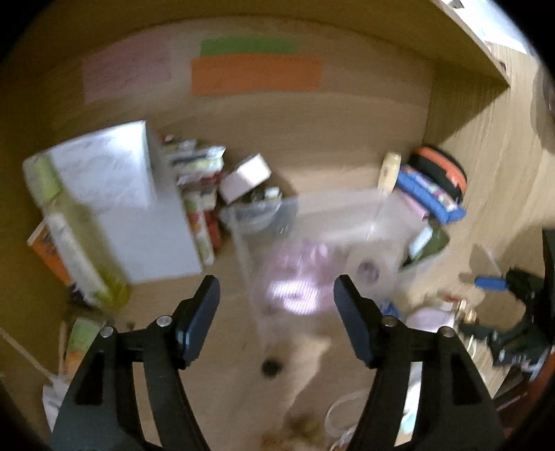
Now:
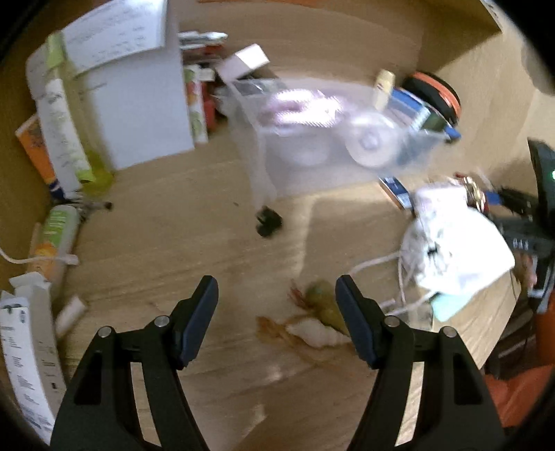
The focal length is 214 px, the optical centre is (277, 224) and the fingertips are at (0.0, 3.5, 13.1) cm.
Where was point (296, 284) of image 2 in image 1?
[293, 415]
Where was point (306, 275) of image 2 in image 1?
[301, 407]
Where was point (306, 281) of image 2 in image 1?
[301, 412]
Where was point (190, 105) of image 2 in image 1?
[194, 234]
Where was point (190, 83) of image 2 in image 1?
[192, 213]
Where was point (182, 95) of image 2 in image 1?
[185, 227]
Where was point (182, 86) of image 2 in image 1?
[184, 218]
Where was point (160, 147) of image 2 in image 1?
[170, 267]
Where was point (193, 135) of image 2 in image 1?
[201, 260]
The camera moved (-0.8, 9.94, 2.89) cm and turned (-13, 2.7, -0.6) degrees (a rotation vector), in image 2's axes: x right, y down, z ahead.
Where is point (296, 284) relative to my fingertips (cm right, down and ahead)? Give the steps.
In image 1: (293, 415)
Lens distortion: too large to triangulate
Estimated depth: about 14.8 cm
Right of the camera: about 1.4 cm
Down from the camera: about 4.3 cm
Offset = (right, down, depth) - fingertips = (1.4, 4.3, 14.8) - (0.0, 3.5, 13.1) = (1.4, 0.8, 1.7) cm
If I closed now, would that point be between the fingertips? maybe
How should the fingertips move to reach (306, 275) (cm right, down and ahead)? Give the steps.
In image 1: (301, 407)
Lens distortion: too large to triangulate
Estimated depth: about 15.3 cm
Right of the camera = (x - centre x) * depth / focal length = (306 - 277) * 15.3 / 214 = 2.1 cm
Down from the camera = (y - centre y) * depth / focal length = (275 - 224) * 15.3 / 214 = 3.6 cm
Offset = (right, down, depth) - fingertips = (2.1, 3.6, 15.3) - (0.0, 3.5, 13.1) = (2.1, 0.1, 2.2) cm
If I closed now, would that point be between the fingertips? no
